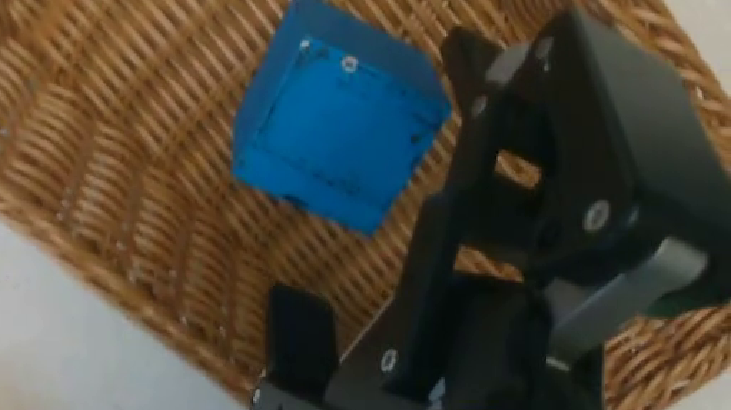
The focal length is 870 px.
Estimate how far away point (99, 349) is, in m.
0.39
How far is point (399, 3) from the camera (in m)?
0.29
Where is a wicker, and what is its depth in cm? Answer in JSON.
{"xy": [75, 130], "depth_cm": 29.7}
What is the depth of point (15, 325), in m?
0.38
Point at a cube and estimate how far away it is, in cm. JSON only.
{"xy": [338, 112], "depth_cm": 25.1}
